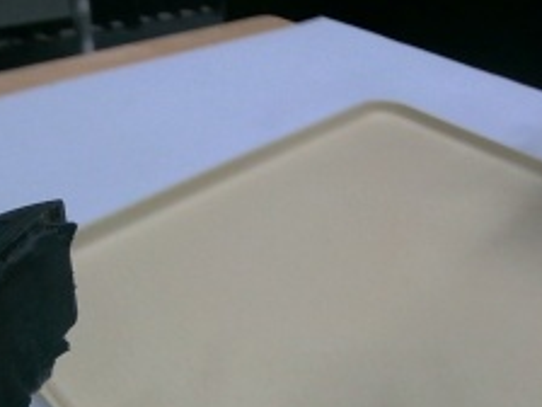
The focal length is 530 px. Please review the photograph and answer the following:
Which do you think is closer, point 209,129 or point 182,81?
point 209,129

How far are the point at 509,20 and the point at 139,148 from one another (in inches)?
33.98

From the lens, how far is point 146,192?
35.6 cm

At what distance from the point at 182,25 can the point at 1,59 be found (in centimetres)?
82.2

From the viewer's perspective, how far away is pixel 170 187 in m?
0.341

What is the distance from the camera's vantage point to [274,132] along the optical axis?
44.5cm

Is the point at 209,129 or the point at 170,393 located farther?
the point at 209,129

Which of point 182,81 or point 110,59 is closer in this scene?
point 182,81

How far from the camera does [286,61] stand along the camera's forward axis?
58.6 cm

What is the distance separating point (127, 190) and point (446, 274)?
21.3cm

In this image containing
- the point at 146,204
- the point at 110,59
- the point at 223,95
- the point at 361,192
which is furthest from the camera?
the point at 110,59

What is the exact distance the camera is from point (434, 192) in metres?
0.384

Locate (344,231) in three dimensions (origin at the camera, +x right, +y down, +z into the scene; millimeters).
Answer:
(47, 18, 337)

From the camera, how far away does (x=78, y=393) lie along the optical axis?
226 mm

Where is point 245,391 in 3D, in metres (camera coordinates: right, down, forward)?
(-0.011, 0.084, 0.234)

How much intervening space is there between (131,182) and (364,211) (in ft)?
0.526

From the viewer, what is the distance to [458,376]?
0.250 metres

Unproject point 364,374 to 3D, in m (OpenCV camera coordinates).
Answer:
(0.044, 0.080, 0.247)

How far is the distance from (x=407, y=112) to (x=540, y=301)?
0.230m

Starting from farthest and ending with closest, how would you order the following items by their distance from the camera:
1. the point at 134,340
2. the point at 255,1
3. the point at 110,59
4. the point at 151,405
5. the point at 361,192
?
the point at 255,1
the point at 110,59
the point at 361,192
the point at 134,340
the point at 151,405

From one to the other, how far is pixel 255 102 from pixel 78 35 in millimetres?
1558

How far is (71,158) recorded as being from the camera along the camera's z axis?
0.382 metres

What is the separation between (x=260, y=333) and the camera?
0.262m
